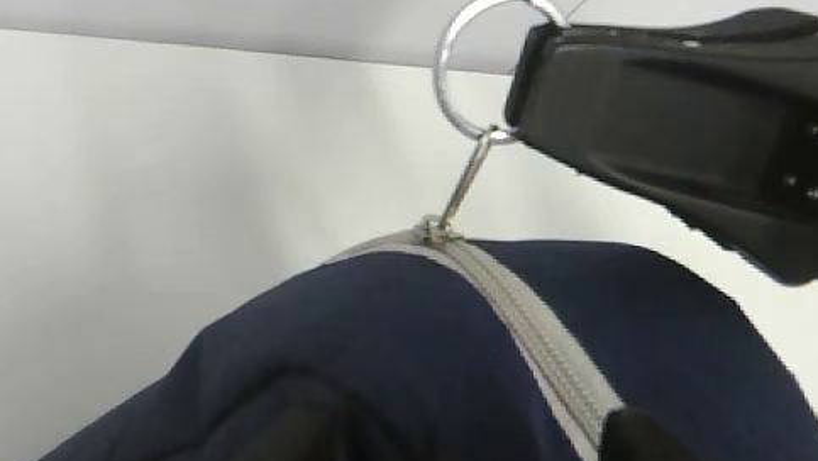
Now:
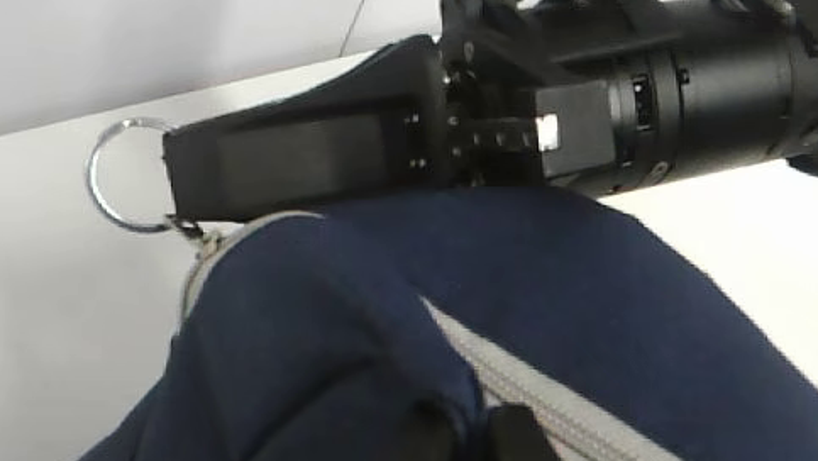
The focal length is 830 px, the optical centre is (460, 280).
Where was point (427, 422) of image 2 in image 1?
on the gripper
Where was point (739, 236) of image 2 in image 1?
out of view
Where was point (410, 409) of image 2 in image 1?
moved
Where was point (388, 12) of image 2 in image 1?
hidden
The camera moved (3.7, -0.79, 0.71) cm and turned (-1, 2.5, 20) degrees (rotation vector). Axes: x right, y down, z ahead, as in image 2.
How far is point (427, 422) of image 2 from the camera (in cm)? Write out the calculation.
In image 1: it moves with the camera, so can't triangulate
Depth by eye ≈ 10.8 cm
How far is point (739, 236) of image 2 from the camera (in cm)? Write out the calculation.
In image 1: out of view, so can't triangulate
Depth by eye ≈ 58.9 cm
